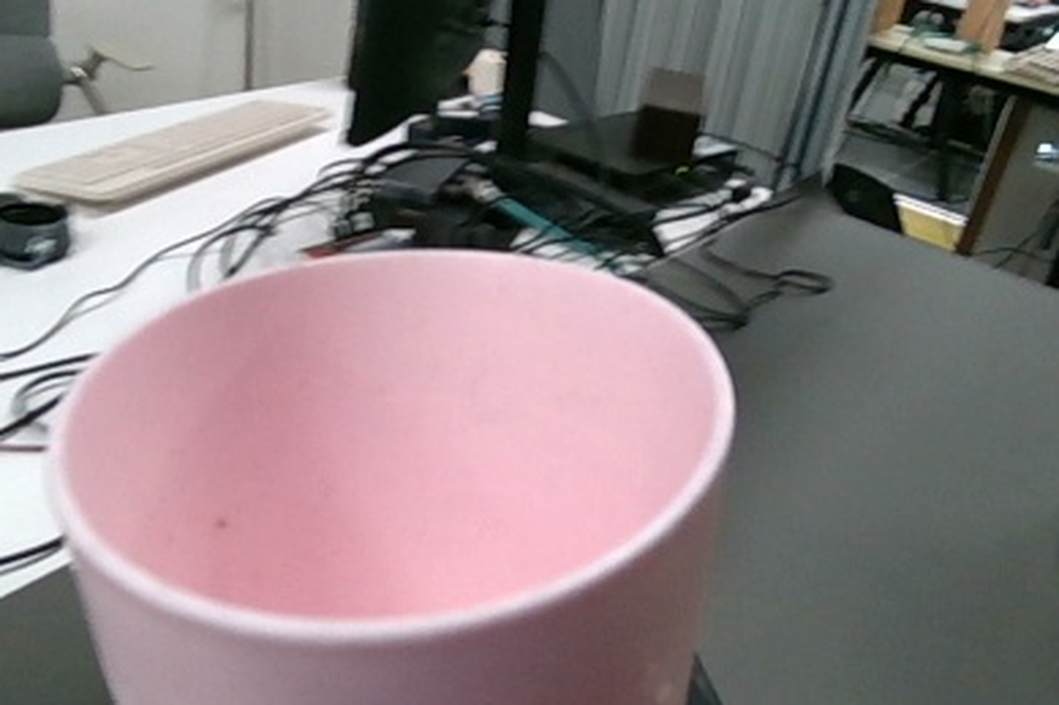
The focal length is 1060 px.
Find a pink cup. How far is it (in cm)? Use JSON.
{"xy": [390, 502], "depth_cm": 15.1}
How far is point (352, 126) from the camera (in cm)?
89.7
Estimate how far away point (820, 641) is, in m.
0.65
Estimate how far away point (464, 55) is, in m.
1.16
